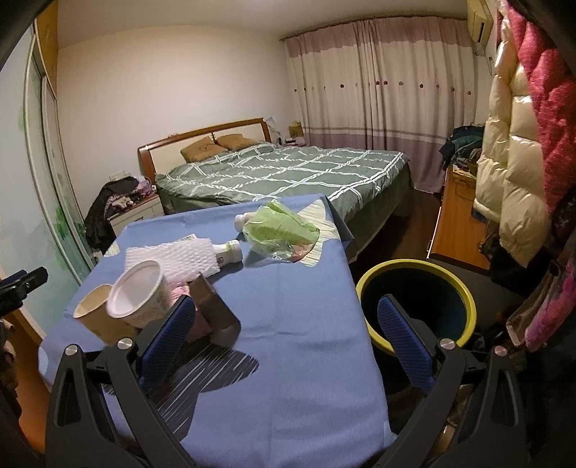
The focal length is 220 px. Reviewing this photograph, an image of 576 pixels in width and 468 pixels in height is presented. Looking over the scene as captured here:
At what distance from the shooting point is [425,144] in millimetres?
2251

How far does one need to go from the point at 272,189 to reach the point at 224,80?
7.652 feet

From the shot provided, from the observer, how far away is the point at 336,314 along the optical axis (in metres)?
0.276

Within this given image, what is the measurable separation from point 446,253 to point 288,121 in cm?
357.3

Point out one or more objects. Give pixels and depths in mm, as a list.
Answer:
- yellow-rimmed bin [464, 288]: 307 mm
- wooden desk [457, 223]: 732 mm

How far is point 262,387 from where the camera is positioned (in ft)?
0.639

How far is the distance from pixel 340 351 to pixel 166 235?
0.512 m

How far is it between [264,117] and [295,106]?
64.8 centimetres

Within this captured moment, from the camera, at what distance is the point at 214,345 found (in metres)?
0.249

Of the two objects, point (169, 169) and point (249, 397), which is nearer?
point (249, 397)

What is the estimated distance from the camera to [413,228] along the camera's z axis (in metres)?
1.914

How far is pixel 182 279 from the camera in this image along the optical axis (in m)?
0.288

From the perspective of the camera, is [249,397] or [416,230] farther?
[416,230]

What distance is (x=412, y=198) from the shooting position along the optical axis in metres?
2.467

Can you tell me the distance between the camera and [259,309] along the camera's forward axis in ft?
0.981

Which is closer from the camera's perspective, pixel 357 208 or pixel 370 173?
pixel 357 208

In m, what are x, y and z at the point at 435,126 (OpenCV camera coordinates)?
(1.884, -1.379, 2.064)

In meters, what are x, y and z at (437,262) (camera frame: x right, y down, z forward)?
(0.503, 0.088, 0.602)
